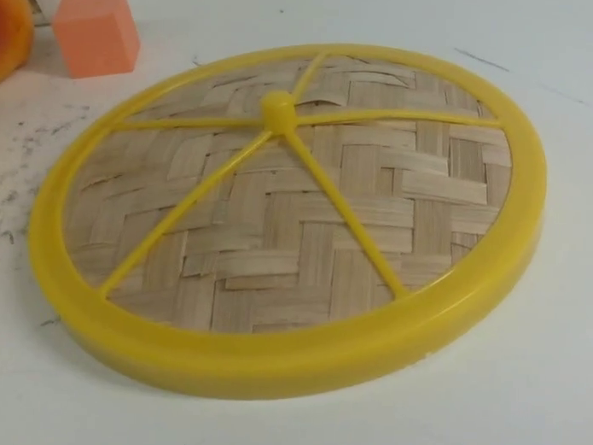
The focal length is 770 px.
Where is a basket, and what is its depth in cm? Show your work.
Position in the image: (283, 232)
Opposite edges: (34, 269), (544, 174)
Size in the image = sqrt((544 - 34)^2 + (269 - 174)^2) = 519 px
Actual size: about 21.1 cm
Distance = focal length * actual size / size in the image = 770 * 21.1 / 519 = 31.3 cm
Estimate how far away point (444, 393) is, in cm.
27.0
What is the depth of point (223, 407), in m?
0.276
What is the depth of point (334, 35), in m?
0.466
